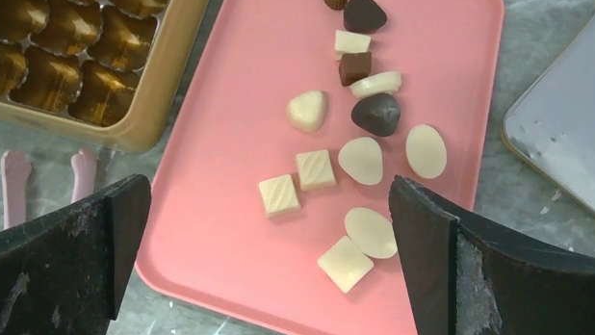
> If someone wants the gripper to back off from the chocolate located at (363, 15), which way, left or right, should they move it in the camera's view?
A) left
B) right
A)
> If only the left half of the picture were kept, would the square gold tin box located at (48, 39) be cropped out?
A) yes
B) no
B)
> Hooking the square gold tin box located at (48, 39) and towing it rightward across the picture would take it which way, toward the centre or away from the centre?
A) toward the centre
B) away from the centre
A)
